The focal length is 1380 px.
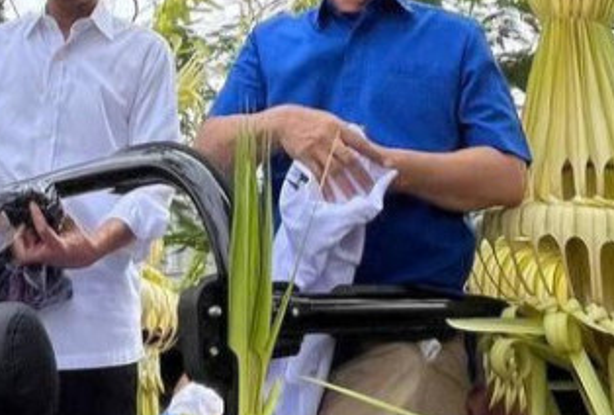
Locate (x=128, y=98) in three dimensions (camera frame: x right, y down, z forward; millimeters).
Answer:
(-392, -237, 3011)

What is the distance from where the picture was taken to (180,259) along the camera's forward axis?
7357mm

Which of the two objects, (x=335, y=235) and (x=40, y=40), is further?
(x=40, y=40)

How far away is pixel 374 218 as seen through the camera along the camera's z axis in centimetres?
238

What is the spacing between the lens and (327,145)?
2.21m

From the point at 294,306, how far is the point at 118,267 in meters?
1.13

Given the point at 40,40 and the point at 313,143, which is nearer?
the point at 313,143

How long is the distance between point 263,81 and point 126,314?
1.97ft

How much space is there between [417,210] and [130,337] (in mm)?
797

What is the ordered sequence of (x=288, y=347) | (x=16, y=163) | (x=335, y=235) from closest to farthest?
(x=288, y=347) < (x=335, y=235) < (x=16, y=163)

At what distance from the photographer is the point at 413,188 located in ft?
7.60

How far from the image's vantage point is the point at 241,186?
1580 mm

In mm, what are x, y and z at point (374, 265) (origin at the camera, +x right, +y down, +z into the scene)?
(118, 101, 2441)

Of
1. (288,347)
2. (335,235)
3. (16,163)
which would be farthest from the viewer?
(16,163)

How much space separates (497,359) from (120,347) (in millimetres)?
937

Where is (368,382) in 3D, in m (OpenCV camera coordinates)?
(0.10, 0.28, 2.26)

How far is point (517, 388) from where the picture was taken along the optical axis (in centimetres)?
233

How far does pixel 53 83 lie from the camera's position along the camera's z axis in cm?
299

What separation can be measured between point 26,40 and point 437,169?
118 cm

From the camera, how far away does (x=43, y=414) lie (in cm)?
218

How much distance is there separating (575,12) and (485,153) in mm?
359

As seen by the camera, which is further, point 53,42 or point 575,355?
point 53,42

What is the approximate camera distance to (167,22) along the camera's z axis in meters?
4.30
